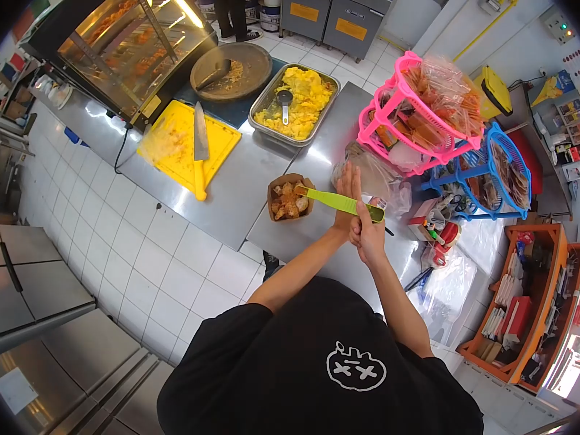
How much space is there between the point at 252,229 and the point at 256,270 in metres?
0.88

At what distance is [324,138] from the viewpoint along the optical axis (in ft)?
2.36

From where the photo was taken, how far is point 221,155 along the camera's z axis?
68.2 cm

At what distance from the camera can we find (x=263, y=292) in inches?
16.64

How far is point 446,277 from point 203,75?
1.17m

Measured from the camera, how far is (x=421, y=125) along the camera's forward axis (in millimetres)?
511

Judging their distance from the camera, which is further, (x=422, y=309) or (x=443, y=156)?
(x=422, y=309)

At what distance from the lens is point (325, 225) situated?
0.72 metres

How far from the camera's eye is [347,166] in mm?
538

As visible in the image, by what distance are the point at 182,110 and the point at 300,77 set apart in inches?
17.33

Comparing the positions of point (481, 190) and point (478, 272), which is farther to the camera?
point (478, 272)

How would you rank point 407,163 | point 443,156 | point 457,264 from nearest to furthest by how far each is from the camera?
point 443,156, point 407,163, point 457,264

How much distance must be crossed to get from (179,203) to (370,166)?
59.5 centimetres

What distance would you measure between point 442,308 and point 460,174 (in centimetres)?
51.5

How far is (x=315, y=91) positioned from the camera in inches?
25.14

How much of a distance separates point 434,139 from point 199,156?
2.384 ft

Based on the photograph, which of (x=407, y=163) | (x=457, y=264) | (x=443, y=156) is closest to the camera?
(x=443, y=156)

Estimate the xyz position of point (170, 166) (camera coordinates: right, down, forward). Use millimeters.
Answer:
(-409, -176, 667)

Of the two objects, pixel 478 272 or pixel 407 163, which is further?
pixel 478 272

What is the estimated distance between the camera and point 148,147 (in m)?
0.63

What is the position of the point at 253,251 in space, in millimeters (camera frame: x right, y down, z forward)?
(-254, 234, 1517)

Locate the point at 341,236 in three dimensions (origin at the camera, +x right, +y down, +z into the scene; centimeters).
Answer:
(12.4, 4.6, 52.2)

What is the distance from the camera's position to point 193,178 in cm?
65.2
